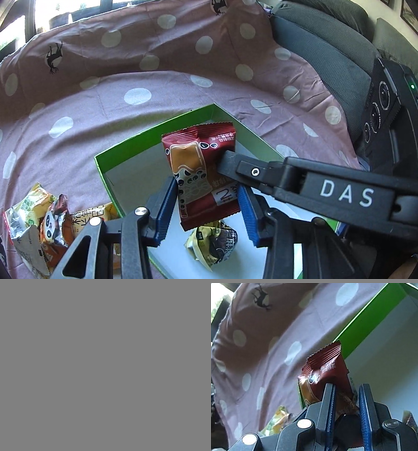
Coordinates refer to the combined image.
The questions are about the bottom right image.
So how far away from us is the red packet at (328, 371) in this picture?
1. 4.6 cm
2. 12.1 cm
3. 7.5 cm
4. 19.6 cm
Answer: 2. 12.1 cm
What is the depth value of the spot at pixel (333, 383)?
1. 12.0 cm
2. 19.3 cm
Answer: 1. 12.0 cm
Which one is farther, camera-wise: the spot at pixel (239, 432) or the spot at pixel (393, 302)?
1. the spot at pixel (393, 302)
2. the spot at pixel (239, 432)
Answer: 2. the spot at pixel (239, 432)
